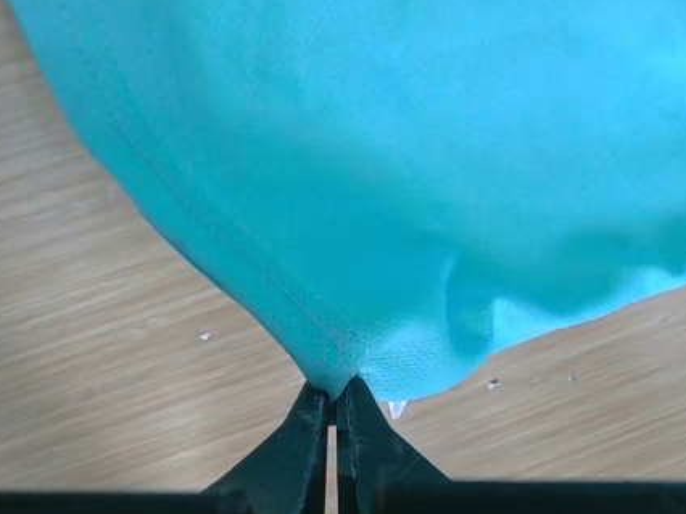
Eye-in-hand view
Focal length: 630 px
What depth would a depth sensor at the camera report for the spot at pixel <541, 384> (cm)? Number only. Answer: 30
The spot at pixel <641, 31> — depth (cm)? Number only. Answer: 18
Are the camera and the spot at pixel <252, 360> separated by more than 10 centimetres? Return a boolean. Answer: True
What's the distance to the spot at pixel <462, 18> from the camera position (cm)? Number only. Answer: 17
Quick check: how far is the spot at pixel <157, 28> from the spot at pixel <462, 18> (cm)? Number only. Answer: 8
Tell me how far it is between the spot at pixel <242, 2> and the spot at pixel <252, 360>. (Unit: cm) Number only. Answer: 13
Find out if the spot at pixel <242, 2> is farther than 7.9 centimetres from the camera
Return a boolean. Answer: True
